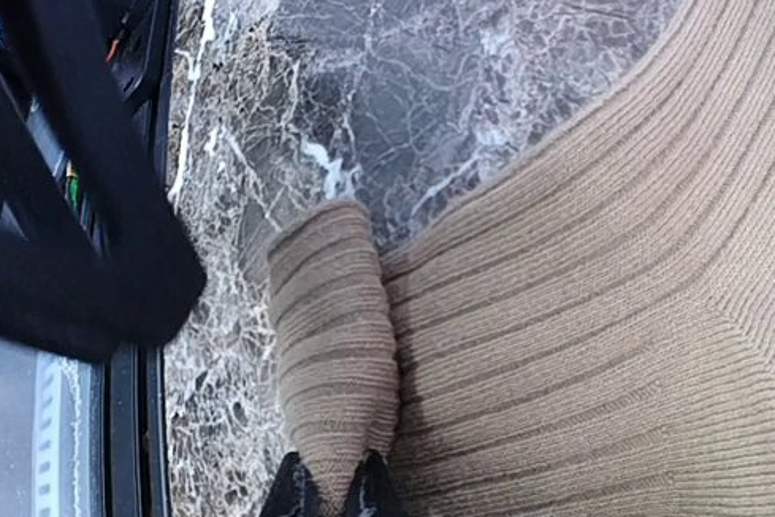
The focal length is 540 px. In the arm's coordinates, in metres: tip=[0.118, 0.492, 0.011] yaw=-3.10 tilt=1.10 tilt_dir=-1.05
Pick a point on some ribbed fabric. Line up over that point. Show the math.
Ribbed fabric: pixel (622, 324)
Spot straight below the gripper: (364, 472)
Error right in the picture ~ 0.054 m
Error up in the picture ~ 0.021 m
Picture right, in the arm's axes = (cos(yaw), sin(yaw)) = (cos(-3.10), sin(-3.10)) = (-0.999, -0.042)
Picture up, in the arm's axes = (-sin(yaw), cos(yaw)) = (0.042, -0.999)
Move = error right * picture right + error up * picture up = 0.054 * (-0.999, -0.042) + 0.021 * (0.042, -0.999) = (-0.053, -0.023) m
New position = tip + move = (0.118, 0.492) + (-0.053, -0.023) = (0.065, 0.469) m
Length of the move = sqrt((-0.053)**2 + (-0.023)**2) = 0.058 m
Lined up before moving (within 0.02 m)? 0.058 >= 0.02, so no
